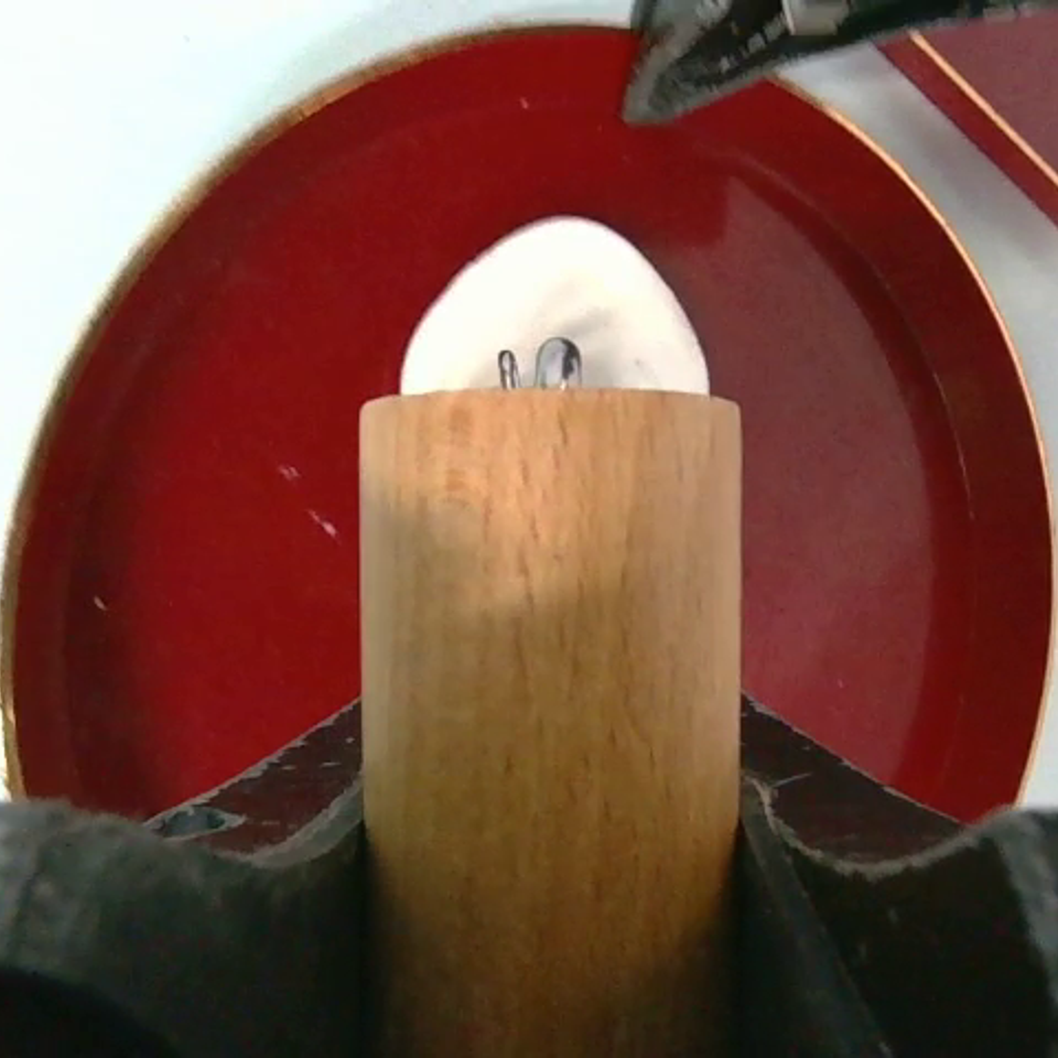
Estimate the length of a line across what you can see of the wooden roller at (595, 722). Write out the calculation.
Real size ~ 3.3 cm
Opposite edges: (364, 722), (737, 722)
Apparent size = 737 - 364 = 373 px
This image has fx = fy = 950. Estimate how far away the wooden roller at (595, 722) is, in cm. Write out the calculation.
Distance = focal length * real size / apparent size = 950 * 3.3 / 373 = 8.4 cm
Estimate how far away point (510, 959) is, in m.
0.076
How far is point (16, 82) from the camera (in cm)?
19.7
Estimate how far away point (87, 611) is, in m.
0.203
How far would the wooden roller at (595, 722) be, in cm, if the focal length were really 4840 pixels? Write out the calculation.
Distance = focal length * real size / apparent size = 4840 * 3.3 / 373 = 42.8 cm
